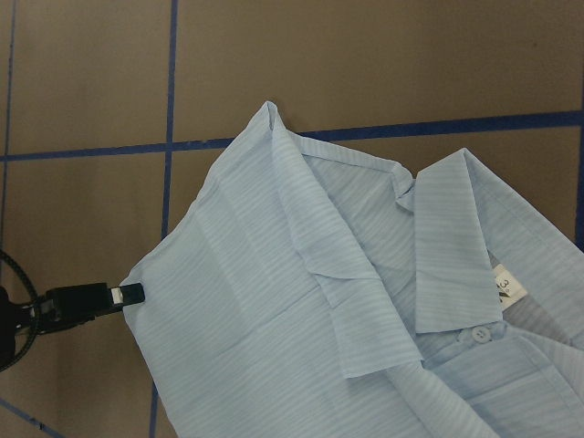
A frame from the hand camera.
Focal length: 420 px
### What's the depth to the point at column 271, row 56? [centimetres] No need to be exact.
40 centimetres, roughly.

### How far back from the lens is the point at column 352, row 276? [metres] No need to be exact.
Around 0.34 metres.

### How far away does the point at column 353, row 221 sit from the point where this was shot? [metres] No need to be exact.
The camera is 0.35 metres from the point at column 353, row 221.

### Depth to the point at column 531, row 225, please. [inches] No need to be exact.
Close to 11 inches.

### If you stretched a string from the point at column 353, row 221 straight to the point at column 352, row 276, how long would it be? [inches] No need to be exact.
Straight line: 2 inches.

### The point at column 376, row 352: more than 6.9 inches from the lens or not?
yes

